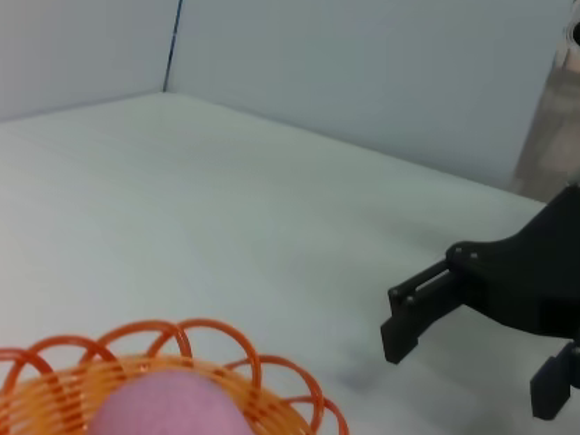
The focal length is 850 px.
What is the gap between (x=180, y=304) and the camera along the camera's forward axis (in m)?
0.448

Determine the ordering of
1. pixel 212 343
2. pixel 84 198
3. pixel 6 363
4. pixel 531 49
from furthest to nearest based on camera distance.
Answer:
pixel 531 49 → pixel 84 198 → pixel 212 343 → pixel 6 363

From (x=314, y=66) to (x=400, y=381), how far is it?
0.484 meters

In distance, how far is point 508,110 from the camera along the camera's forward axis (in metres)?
0.810

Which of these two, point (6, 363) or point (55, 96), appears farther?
point (55, 96)

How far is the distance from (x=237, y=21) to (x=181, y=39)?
0.215 feet

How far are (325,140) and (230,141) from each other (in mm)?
125

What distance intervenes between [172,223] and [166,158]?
0.142 m

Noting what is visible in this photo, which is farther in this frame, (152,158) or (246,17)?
(246,17)

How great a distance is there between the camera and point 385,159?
839 mm

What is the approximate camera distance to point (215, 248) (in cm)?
53.0

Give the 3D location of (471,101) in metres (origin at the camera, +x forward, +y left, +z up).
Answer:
(0.816, -0.173, 0.111)

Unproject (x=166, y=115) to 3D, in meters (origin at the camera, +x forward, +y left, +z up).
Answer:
(0.810, 0.119, 0.099)

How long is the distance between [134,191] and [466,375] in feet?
0.872

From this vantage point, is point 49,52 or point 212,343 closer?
point 212,343

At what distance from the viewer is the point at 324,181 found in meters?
0.723

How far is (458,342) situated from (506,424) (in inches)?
3.09

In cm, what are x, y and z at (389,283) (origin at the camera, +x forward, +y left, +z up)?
(54.1, -6.3, -4.2)

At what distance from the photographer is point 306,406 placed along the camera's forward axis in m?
0.383

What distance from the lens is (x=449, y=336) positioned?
0.487 metres

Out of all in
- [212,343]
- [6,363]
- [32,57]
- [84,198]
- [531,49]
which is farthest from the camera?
[531,49]

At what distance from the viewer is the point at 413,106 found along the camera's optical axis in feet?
2.736

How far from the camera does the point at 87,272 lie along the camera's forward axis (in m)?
0.458
